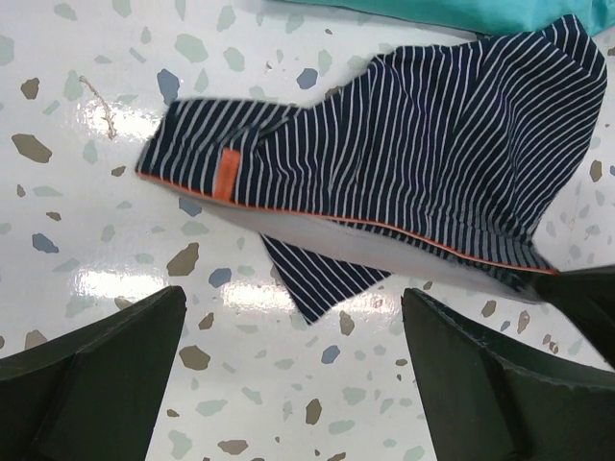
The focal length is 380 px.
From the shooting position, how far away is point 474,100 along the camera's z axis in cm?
26.1

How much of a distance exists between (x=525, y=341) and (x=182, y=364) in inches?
11.19

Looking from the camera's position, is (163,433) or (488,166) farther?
(488,166)

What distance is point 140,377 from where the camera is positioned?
0.11 m

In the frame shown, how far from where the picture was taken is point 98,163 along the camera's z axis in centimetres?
22.3

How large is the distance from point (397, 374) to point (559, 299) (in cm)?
12.9

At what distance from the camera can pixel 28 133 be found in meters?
0.21

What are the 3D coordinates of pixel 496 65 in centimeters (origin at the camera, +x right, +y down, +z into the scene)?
(12.9, -11.8, 26.2)

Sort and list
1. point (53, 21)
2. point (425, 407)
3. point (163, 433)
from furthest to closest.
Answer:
point (163, 433), point (53, 21), point (425, 407)

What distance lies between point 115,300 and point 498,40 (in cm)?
31.3

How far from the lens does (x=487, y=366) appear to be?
0.08 m

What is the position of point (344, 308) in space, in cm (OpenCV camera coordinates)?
(2.3, 5.5, 27.6)

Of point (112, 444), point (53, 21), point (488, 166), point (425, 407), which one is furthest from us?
point (488, 166)

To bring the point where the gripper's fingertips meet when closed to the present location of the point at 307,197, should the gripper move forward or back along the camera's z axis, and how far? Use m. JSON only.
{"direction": "forward", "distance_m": 0.102}

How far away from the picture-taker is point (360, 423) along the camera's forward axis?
0.29 metres

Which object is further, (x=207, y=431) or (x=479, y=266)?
(x=479, y=266)

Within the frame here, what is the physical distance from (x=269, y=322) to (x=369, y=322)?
76 millimetres

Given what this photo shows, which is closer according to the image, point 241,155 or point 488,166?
point 241,155

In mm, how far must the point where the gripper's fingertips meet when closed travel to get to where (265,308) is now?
118

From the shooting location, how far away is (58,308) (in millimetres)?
226

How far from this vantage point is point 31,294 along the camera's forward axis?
0.727 feet

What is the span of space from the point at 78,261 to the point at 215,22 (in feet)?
0.56

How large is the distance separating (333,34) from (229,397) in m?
0.26

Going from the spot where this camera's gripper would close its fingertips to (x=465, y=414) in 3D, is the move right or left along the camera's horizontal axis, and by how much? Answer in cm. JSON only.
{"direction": "right", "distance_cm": 4.5}

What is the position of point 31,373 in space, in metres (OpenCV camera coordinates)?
(-0.052, 0.026, 0.068)

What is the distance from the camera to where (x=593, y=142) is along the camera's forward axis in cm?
32.1

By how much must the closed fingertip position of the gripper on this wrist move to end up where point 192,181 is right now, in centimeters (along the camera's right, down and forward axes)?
(-6.7, -5.7, 8.5)
